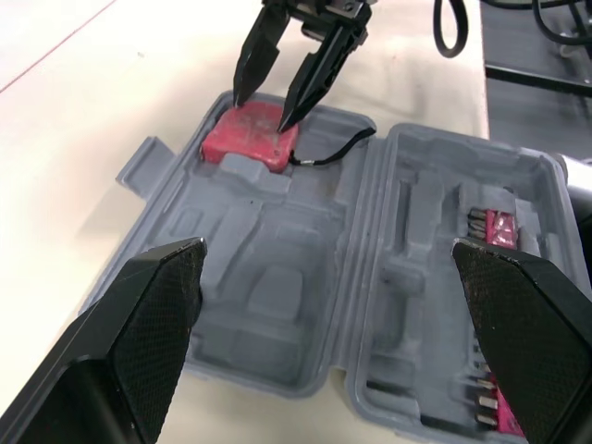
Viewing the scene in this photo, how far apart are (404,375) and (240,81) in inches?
8.27

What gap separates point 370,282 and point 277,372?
2.53 inches

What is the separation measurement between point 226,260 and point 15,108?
0.24 m

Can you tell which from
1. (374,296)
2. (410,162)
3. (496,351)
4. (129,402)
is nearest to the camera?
(129,402)

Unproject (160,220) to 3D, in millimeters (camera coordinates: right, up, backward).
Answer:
(-80, 0, -216)

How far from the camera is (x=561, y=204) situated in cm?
22.6

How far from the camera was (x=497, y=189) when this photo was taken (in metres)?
0.23

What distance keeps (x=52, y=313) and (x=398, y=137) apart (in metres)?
0.24

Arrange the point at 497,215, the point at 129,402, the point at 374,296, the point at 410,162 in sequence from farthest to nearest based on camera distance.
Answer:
the point at 410,162 > the point at 497,215 > the point at 374,296 > the point at 129,402

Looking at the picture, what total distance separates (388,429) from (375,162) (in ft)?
0.51

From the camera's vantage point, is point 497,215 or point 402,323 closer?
point 402,323

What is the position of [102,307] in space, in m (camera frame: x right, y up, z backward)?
(-0.034, -0.015, -0.063)

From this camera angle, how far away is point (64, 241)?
217 mm

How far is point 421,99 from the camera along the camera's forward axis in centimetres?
31.4

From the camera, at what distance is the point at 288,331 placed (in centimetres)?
18.3

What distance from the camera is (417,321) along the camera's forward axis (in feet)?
0.61

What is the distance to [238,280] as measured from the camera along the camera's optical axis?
199 mm

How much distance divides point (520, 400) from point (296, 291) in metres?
0.13

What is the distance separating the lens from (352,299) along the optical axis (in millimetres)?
184

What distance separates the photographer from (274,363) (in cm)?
17.2

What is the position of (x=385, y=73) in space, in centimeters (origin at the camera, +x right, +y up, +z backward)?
(8.4, 13.8, -33.8)

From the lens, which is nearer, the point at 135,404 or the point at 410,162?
the point at 135,404

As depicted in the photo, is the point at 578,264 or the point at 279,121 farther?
the point at 279,121
